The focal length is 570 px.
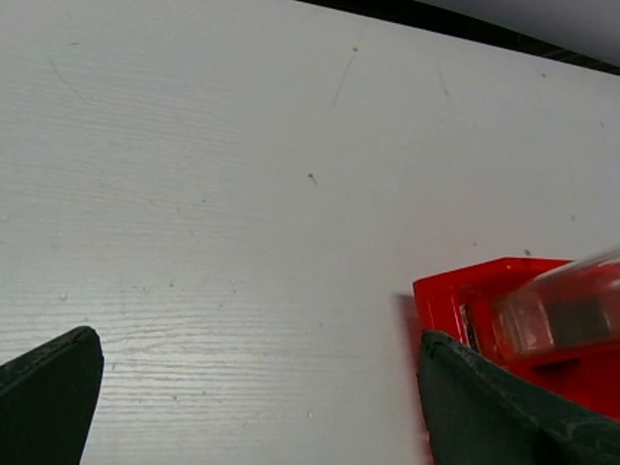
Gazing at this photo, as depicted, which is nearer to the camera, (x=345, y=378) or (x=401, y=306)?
(x=345, y=378)

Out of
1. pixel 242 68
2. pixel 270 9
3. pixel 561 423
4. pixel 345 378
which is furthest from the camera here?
pixel 270 9

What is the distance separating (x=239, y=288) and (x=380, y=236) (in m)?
0.125

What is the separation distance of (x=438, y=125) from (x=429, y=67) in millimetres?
59

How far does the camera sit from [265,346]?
38.0 cm

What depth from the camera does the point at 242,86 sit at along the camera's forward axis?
449mm

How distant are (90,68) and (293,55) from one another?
16.3cm

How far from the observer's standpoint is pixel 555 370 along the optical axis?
460 mm

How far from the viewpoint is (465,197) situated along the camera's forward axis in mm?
499

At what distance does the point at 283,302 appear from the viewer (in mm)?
397

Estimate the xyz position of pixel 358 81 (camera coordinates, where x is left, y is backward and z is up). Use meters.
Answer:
(-0.040, -0.497, 0.127)

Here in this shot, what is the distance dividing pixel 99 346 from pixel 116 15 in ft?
1.163

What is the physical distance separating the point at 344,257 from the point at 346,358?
0.076m

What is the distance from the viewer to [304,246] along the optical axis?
0.420 metres

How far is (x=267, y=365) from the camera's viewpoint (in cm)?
37.6

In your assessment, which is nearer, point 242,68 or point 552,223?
point 242,68

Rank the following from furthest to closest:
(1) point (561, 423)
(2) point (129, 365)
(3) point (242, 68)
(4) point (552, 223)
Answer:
(4) point (552, 223) → (3) point (242, 68) → (2) point (129, 365) → (1) point (561, 423)

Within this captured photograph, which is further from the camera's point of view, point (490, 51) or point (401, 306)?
point (490, 51)

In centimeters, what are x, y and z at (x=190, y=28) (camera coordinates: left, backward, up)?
(9.3, -44.9, 15.8)

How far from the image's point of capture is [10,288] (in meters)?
0.330

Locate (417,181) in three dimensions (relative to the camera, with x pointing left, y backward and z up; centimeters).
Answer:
(-8.9, -48.5, 4.1)

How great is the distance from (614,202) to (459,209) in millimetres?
190

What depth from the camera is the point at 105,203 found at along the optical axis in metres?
0.373
